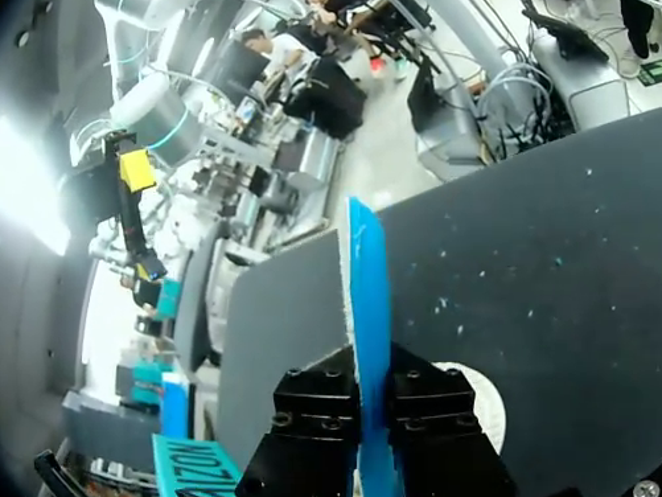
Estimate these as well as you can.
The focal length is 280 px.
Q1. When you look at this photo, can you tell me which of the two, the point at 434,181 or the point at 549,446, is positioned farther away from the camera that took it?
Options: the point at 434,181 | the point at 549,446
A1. the point at 434,181

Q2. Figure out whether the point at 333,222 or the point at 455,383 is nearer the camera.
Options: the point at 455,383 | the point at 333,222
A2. the point at 455,383

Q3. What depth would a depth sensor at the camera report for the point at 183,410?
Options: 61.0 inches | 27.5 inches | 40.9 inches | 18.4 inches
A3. 40.9 inches

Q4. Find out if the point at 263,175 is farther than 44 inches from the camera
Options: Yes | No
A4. Yes

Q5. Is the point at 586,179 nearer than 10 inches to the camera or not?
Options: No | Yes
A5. Yes

